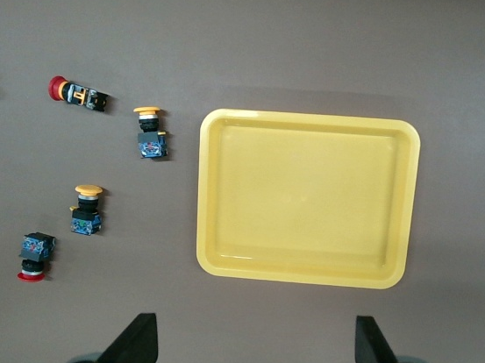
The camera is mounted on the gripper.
The depth of the yellow tray @ (x=307, y=120) is 51.6 centimetres.
Measured left/right from the fingertips, the yellow tray @ (x=307, y=120) sits 5.1 centimetres right.
The gripper, to aim squarely at the yellow tray @ (x=307, y=120), must move in the image up.
